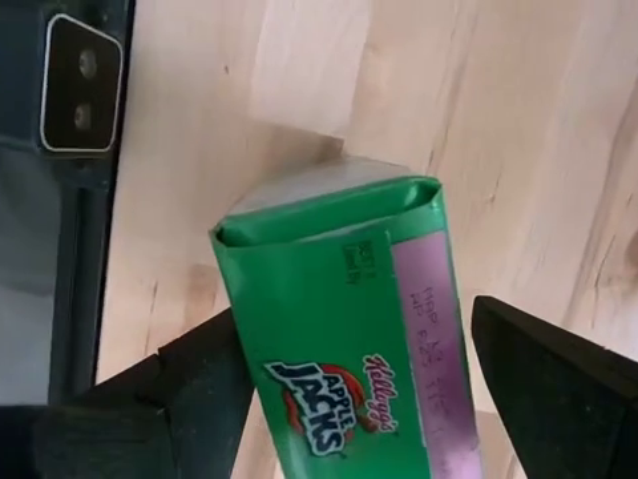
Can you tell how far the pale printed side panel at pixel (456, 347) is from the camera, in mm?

81 mm

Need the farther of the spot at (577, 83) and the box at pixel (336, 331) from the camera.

the spot at (577, 83)

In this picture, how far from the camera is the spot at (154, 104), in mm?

187 mm

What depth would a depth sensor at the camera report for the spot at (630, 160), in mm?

195 mm

